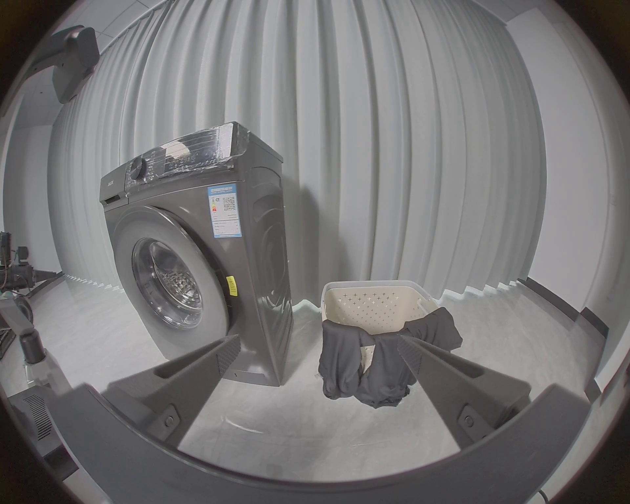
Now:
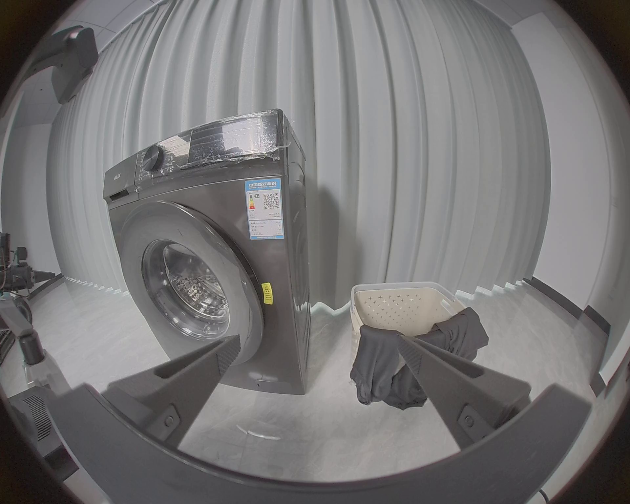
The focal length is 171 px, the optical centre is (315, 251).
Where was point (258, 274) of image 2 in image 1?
[223, 268]
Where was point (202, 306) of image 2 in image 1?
[183, 298]
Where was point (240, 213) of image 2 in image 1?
[205, 215]
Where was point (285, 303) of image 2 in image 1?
[247, 295]
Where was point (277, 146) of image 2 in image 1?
[231, 155]
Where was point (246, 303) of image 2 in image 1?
[212, 294]
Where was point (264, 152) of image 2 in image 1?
[221, 161]
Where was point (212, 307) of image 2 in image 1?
[193, 299]
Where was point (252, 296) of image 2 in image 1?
[217, 288]
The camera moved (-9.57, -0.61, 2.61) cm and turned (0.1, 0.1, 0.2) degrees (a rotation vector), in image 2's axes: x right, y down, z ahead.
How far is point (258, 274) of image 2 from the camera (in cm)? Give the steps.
Match in image 1: (223, 268)
Lens distortion: too large to triangulate
Depth: about 33.8 cm
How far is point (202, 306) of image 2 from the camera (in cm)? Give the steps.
Match in image 1: (183, 298)
Lens distortion: too large to triangulate
Depth: about 47.6 cm
